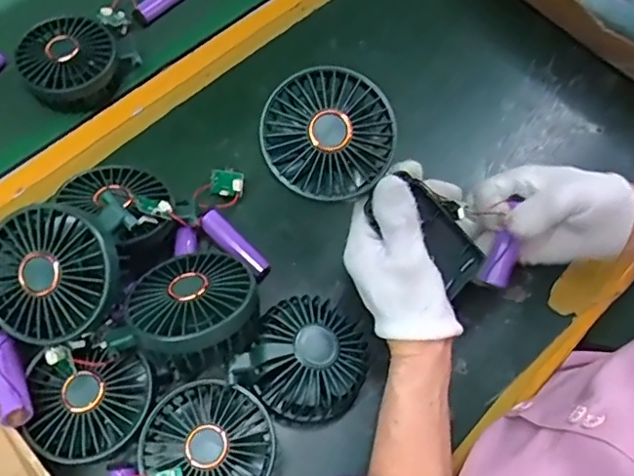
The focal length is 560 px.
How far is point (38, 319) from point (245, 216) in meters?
0.186

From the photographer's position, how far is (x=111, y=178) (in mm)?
441

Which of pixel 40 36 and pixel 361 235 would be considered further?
pixel 40 36

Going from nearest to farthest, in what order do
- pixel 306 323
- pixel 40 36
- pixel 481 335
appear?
pixel 306 323 → pixel 481 335 → pixel 40 36

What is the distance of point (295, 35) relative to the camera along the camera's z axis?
22.97 inches

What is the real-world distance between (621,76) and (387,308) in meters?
0.373

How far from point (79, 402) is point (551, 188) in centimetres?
36.2

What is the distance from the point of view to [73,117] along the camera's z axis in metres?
0.525

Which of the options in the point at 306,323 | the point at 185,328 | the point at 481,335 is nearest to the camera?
the point at 185,328

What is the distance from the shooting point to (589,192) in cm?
40.2

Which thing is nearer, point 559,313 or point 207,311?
point 207,311

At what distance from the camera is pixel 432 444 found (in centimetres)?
36.0

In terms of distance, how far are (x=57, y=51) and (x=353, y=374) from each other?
0.381 metres

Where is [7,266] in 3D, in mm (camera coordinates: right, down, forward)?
(-200, 19, 358)

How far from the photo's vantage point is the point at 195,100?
540 millimetres

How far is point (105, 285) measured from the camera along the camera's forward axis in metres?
0.342

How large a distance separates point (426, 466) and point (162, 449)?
18.5cm

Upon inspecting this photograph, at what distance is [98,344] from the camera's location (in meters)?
0.378

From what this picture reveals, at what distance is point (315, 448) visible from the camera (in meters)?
0.420

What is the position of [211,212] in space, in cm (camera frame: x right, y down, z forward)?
(-8.6, -2.1, 45.2)

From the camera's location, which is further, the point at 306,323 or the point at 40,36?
the point at 40,36

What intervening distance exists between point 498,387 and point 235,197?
25.9cm

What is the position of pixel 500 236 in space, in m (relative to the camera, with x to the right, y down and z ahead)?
(0.137, -0.001, 0.415)
